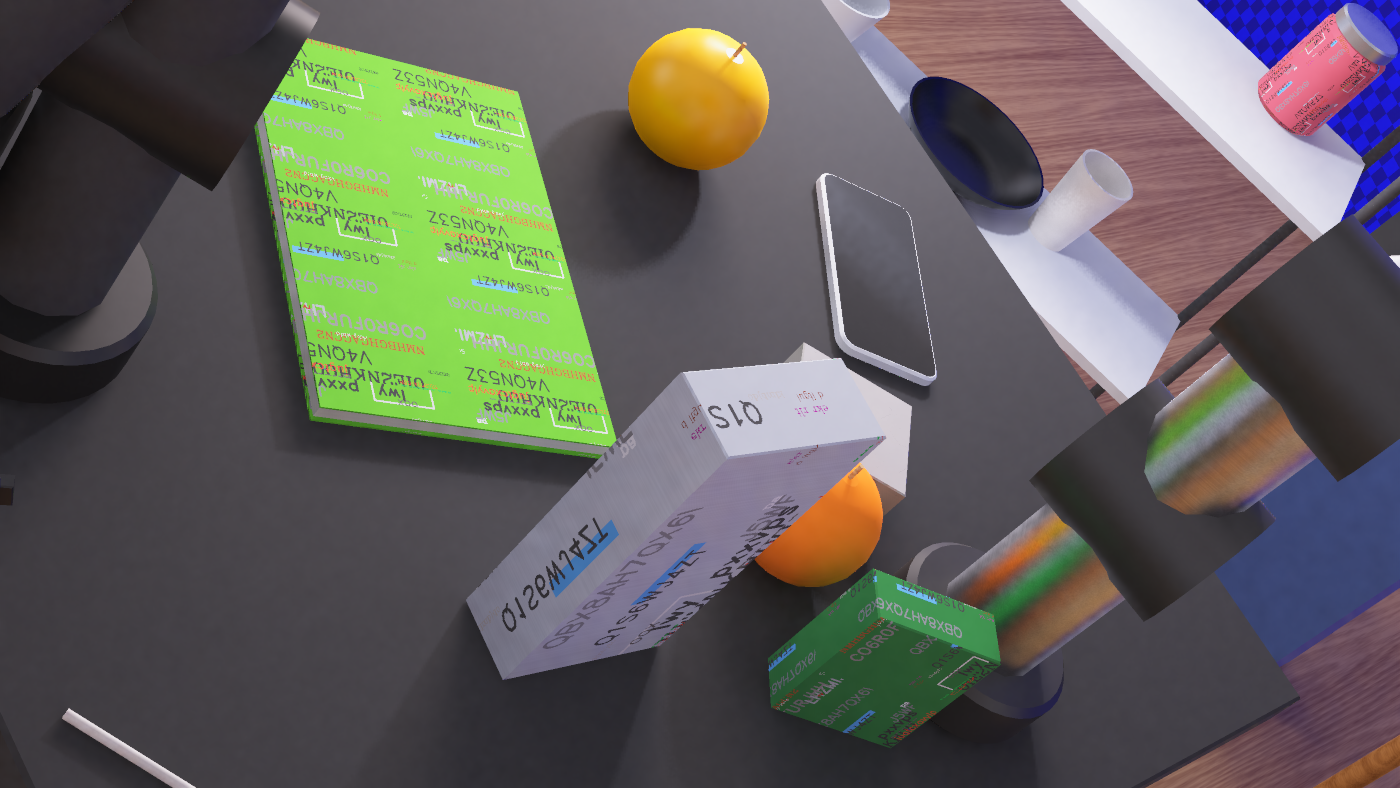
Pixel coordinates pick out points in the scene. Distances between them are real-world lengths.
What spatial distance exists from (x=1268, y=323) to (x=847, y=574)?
0.253 m

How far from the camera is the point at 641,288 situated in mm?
1107

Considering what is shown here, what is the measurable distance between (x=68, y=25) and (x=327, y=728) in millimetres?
300

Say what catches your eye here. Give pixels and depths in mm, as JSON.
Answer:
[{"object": "phone", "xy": [874, 281], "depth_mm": 1224}]

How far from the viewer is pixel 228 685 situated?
31.86 inches

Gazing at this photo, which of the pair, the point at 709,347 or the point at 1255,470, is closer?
the point at 1255,470

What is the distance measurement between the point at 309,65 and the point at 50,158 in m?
0.290

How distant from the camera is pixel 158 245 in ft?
3.037

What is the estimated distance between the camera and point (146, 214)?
0.795 metres

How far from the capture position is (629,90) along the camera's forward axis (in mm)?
1167

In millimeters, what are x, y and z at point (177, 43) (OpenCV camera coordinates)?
(-182, -122, 711)

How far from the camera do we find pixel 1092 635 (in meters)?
1.154

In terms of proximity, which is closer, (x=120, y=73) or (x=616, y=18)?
(x=120, y=73)

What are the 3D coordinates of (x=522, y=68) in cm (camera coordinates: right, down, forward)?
(-10.1, -18.6, 116.3)

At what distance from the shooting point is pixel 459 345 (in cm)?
98.3

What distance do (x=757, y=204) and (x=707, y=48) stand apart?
11.2 cm

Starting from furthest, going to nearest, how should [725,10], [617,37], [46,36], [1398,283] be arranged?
[725,10] > [617,37] > [1398,283] > [46,36]

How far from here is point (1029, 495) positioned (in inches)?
47.22
